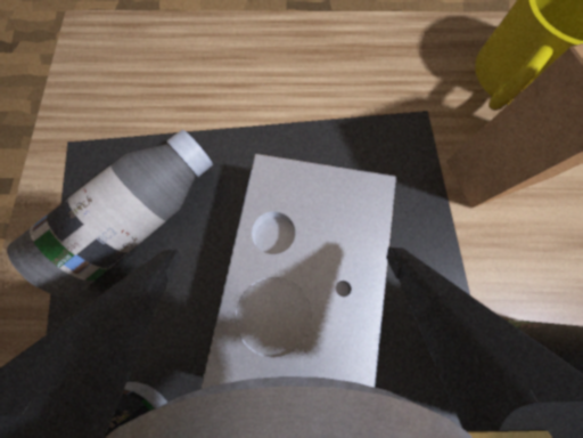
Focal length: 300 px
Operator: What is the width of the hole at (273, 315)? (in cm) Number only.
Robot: 4.2
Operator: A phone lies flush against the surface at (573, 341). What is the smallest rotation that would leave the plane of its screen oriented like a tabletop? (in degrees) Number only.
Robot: 90
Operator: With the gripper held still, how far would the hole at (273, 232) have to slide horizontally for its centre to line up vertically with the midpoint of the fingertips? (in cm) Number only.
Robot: 1.8
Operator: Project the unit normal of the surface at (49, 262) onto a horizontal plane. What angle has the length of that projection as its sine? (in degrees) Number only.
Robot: 29
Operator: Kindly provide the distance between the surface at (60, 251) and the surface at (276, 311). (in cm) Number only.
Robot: 12.5
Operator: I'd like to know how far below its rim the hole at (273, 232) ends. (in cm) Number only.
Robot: 1.3
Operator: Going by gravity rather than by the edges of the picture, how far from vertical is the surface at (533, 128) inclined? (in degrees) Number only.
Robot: 0
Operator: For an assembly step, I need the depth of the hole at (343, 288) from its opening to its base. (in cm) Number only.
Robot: 1.2
